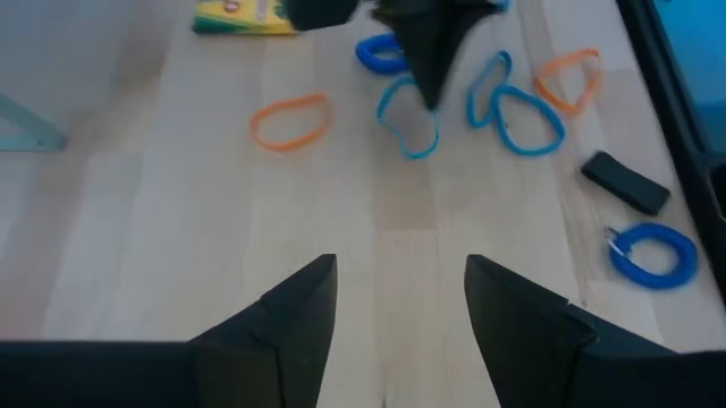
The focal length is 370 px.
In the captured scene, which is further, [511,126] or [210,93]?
[210,93]

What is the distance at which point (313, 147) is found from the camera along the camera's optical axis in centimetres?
29.8

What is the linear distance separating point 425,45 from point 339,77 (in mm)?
108

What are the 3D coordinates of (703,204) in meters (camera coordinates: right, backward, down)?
(0.244, -0.263, -0.002)

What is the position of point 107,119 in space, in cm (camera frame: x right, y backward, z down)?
(-22.5, -31.6, -7.7)

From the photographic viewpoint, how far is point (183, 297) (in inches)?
10.24

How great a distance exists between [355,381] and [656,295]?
0.212 metres

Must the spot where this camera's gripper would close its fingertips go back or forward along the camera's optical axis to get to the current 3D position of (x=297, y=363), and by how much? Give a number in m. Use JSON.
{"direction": "back", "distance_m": 0.043}

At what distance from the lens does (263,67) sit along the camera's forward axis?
329mm

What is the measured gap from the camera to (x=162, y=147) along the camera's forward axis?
0.304 m

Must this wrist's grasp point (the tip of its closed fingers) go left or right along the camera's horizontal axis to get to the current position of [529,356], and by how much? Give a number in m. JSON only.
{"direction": "right", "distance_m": 0.022}

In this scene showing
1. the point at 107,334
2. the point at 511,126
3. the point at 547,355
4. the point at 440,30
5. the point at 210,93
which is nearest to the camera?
the point at 547,355

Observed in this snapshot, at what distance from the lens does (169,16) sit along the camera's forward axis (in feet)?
1.169

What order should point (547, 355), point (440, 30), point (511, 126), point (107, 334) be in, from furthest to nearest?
point (511, 126) > point (107, 334) > point (440, 30) > point (547, 355)

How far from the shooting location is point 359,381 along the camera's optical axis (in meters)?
0.237

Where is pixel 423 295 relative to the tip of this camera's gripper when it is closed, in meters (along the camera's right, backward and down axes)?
(0.030, -0.145, 0.042)

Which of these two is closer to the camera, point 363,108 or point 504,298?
point 504,298

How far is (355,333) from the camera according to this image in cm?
24.7

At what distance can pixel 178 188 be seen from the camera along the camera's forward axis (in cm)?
29.0

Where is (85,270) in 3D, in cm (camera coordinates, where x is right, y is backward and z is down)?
(-20.8, -27.0, 4.7)

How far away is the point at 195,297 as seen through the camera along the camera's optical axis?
0.260 m

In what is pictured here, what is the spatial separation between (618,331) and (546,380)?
15 mm

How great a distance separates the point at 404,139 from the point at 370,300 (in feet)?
0.427

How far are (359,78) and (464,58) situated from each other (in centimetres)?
9.6

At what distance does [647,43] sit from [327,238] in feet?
1.065

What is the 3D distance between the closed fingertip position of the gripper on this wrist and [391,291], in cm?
15.2
